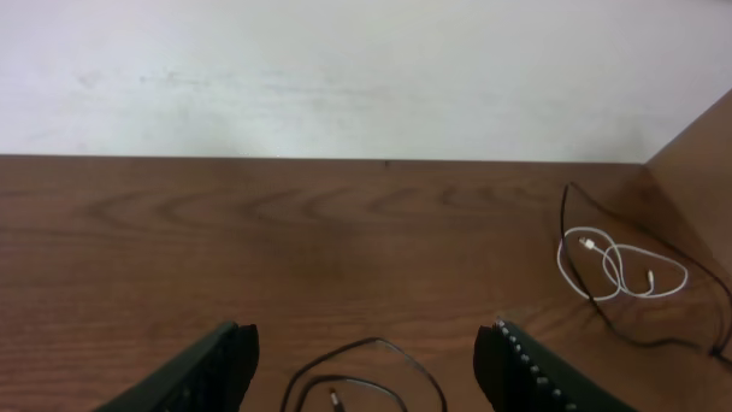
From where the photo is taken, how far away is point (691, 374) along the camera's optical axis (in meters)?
0.59

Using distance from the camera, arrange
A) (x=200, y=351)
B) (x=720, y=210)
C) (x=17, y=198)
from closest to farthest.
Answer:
(x=200, y=351)
(x=17, y=198)
(x=720, y=210)

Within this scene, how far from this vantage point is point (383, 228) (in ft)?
2.04

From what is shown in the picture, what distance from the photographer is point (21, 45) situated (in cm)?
43.6

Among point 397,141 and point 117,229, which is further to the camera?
point 397,141

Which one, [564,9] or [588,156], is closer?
[564,9]

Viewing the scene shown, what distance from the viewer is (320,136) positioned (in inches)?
25.13

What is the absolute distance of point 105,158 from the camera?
57.8 centimetres

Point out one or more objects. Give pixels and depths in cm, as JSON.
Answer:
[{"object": "white wall", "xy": [341, 60], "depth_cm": 53.3}, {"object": "wooden side wall", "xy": [715, 145], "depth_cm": 77.0}]

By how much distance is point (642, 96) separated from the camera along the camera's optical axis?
2.349 ft

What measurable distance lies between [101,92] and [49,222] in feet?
0.59

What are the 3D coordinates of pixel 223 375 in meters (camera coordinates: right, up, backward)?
(-0.030, -0.036, -0.082)

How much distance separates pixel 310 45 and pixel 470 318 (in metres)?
0.43

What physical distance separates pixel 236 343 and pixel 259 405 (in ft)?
1.33

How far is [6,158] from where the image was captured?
54.2cm

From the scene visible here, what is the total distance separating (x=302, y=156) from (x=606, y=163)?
683 millimetres

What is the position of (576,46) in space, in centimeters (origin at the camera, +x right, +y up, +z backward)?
(32.2, 24.5, -59.3)

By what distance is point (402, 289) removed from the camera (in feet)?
1.85
